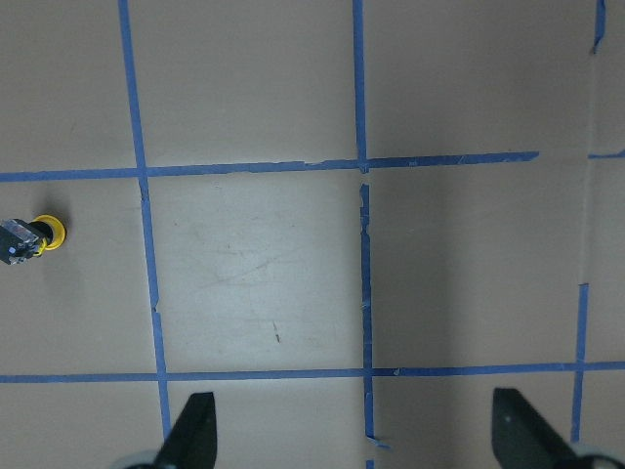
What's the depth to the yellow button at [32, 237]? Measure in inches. 17.8 inches
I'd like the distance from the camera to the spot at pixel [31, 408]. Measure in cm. 54.3 centimeters
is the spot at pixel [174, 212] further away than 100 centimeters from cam no
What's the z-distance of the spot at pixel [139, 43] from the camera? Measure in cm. 47.0 centimeters
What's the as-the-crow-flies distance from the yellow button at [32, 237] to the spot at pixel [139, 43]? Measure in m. 0.227 meters
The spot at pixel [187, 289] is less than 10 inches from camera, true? no
